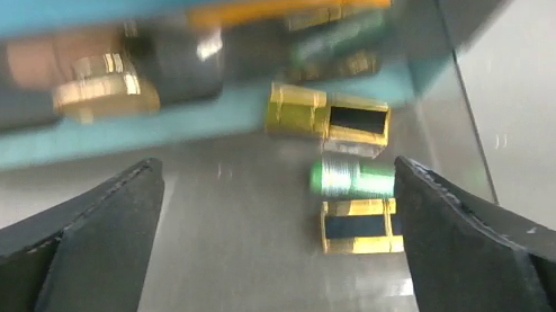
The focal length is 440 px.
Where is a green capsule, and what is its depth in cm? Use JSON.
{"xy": [333, 178], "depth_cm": 25.2}
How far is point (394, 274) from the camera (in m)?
0.263
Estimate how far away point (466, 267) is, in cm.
9.0
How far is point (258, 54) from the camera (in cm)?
22.2
